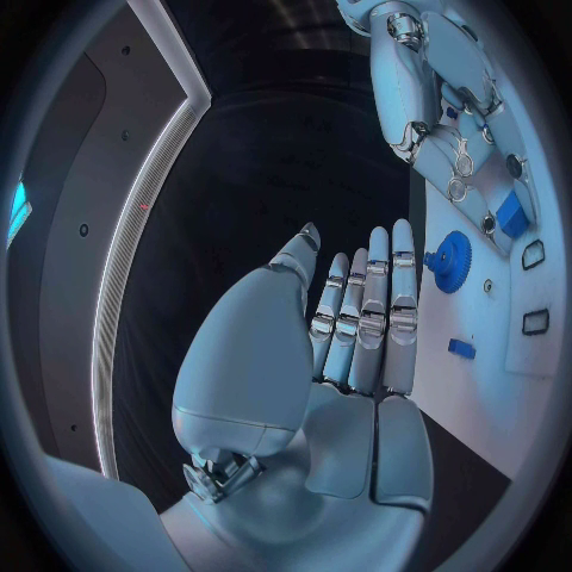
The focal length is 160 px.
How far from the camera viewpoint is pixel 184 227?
31.66 inches

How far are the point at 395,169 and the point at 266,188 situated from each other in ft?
1.984

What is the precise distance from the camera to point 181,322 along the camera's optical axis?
0.705m

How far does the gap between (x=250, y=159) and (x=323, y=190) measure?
1.421 ft

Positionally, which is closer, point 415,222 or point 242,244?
point 415,222

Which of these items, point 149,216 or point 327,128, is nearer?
point 327,128

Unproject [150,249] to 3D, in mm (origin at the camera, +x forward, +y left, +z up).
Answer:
(874, 953, 207)

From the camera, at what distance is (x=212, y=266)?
0.705 meters

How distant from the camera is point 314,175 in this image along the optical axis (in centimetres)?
65.6

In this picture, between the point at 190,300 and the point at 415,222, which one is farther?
the point at 190,300

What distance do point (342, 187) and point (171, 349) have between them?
1040 millimetres

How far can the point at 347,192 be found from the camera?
61.0 cm

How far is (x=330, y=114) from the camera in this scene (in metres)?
0.694

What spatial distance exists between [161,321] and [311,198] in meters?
0.935

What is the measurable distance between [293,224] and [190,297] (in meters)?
0.564

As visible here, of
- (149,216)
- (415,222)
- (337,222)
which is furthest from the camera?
(149,216)

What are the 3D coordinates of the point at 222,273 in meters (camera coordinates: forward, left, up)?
(0.687, 0.294, 0.048)

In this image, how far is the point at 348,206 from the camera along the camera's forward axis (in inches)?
23.67

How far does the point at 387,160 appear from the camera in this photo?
0.585 meters

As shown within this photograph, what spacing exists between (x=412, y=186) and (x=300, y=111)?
33.29 inches

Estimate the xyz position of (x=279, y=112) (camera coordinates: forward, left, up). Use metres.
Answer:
(0.784, 0.057, 0.864)

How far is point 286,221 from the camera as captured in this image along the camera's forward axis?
0.652m

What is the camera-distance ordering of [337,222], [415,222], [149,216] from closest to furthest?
[415,222] < [337,222] < [149,216]
